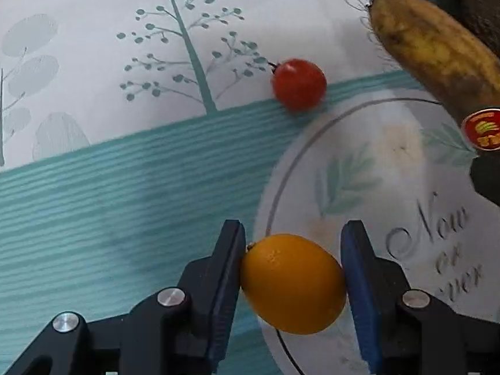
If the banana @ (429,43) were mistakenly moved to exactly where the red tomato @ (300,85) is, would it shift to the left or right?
Left.
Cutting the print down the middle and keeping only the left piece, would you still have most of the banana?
No.
